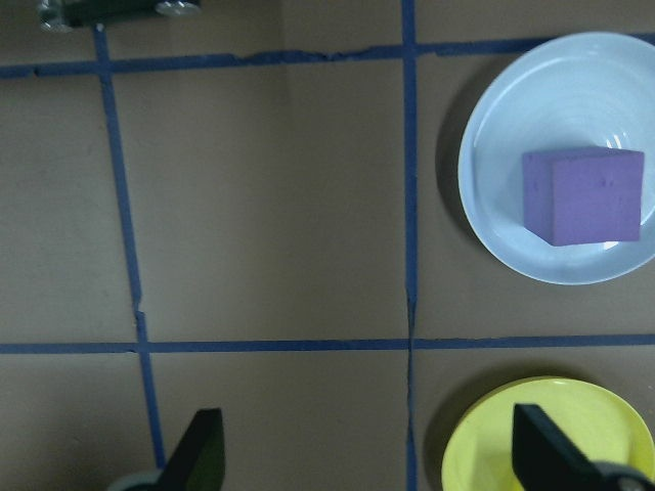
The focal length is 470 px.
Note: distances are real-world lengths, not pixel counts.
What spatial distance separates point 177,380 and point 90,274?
124 mm

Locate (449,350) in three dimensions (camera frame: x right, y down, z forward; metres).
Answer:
(0.104, 0.093, 0.417)

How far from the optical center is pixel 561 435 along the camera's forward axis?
125mm

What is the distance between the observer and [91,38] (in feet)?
1.225

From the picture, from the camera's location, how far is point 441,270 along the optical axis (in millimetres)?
401

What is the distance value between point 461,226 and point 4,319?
42.2cm

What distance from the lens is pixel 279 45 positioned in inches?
14.41

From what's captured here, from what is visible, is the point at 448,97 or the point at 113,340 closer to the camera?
the point at 448,97

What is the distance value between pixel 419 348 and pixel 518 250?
120mm

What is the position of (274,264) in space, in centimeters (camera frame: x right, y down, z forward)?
(-4.9, 1.7, 40.9)

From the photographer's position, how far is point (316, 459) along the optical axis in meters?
0.451

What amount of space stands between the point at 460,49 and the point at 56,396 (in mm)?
477

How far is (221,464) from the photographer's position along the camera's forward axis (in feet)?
0.476

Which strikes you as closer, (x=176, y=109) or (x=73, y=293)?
(x=176, y=109)

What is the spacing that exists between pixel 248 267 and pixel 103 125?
167mm

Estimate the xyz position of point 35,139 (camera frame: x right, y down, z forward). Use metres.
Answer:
(-0.249, -0.088, 0.396)

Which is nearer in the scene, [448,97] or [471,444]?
[448,97]

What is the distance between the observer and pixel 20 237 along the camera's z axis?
41.8 cm

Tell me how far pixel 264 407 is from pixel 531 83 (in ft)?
1.174

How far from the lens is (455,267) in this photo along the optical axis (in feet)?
1.312

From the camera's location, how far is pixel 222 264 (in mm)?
412
